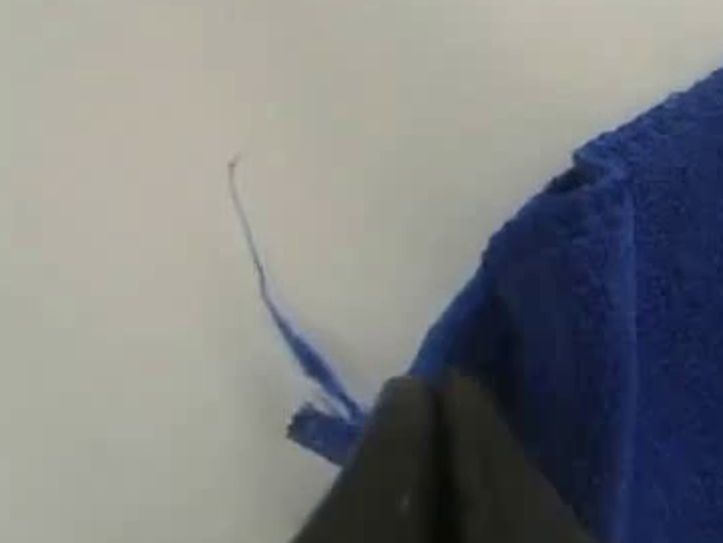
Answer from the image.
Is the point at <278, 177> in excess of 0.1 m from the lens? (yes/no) Yes
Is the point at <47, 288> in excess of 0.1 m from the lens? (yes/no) Yes
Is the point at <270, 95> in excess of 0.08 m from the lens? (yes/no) Yes
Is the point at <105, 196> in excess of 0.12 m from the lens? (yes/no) Yes
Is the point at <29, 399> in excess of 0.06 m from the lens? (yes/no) Yes
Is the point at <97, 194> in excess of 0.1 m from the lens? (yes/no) Yes
